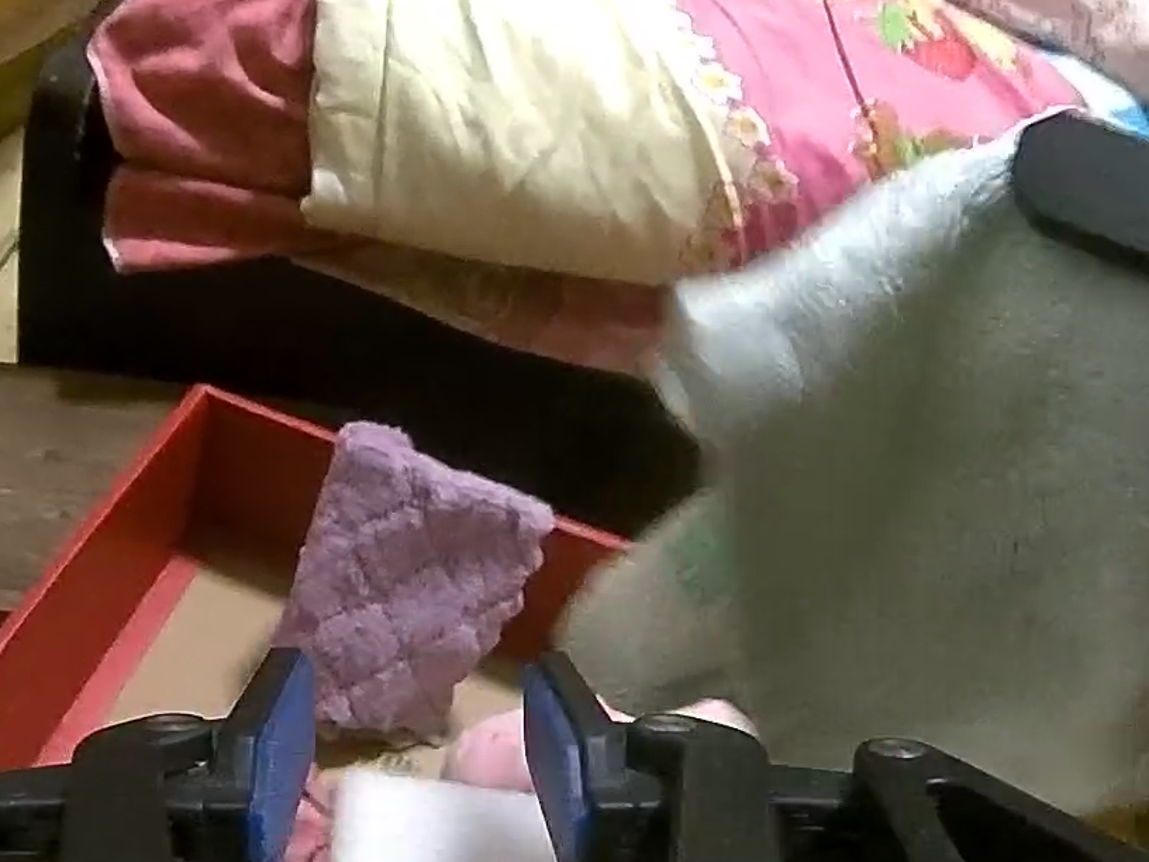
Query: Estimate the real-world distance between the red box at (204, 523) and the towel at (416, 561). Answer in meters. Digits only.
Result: 0.111
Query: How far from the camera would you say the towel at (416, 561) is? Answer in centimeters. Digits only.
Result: 34.1
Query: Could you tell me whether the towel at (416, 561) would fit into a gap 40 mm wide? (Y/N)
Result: N.
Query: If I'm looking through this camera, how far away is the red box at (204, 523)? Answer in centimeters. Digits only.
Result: 41.2
